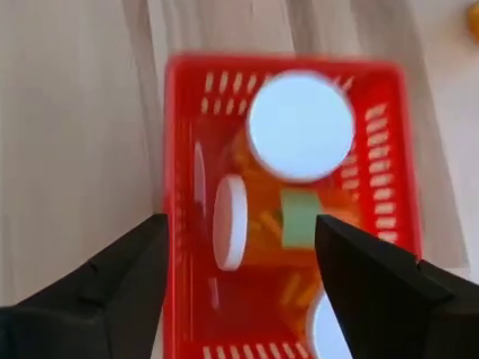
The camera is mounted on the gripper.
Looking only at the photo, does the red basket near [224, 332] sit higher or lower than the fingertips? Lower.
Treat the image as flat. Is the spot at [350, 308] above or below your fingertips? Below.
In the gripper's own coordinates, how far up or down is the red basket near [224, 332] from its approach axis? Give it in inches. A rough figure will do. Down: 4 in.
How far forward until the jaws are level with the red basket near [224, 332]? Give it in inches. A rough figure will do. Approximately 2 in.
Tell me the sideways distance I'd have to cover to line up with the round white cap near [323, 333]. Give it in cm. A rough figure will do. Right: 3 cm.
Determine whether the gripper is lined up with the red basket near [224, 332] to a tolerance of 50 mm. Nope.
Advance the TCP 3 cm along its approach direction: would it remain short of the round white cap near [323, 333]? Nope.
